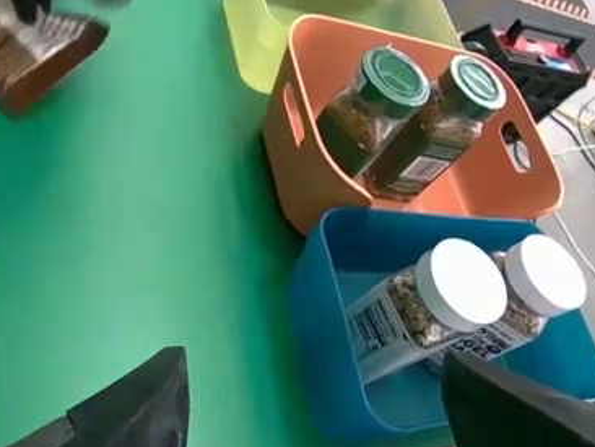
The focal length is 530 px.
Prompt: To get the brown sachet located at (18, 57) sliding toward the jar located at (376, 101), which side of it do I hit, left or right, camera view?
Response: left

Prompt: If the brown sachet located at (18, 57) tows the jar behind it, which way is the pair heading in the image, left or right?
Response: left

